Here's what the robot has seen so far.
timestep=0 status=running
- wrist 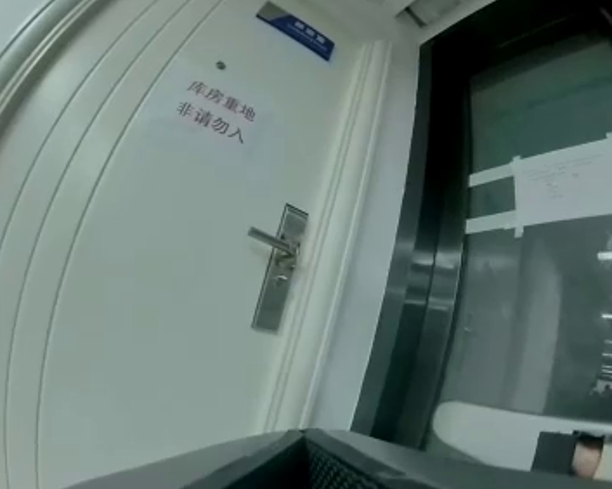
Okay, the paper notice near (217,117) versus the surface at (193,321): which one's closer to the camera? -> the surface at (193,321)
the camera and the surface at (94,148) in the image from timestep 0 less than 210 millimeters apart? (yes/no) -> No
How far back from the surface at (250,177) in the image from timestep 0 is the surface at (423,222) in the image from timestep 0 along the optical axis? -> It's 157 millimeters deeper.
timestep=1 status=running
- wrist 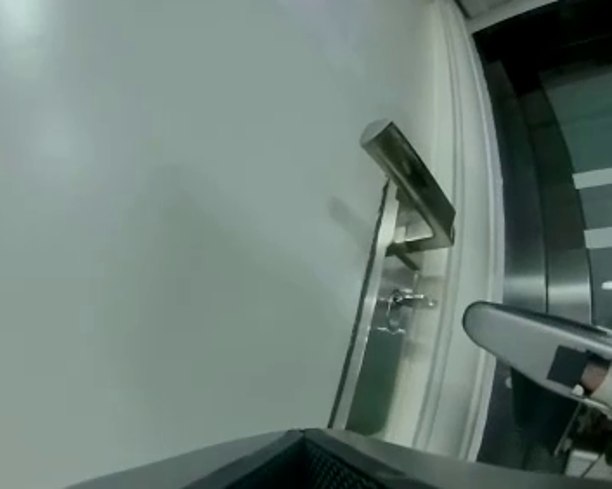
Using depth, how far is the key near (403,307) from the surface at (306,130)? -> It comes to 182 millimeters.
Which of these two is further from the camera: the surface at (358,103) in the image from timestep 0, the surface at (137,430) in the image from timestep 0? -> The farther one is the surface at (358,103) in the image from timestep 0.
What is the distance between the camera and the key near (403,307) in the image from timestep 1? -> Looks like 239 millimeters.
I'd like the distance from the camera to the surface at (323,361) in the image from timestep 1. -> 184 millimeters, roughly.
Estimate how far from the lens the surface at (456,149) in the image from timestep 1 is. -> Roughly 360 millimeters from the viewpoint.
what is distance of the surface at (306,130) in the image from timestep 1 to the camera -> Maybe 219 millimeters.
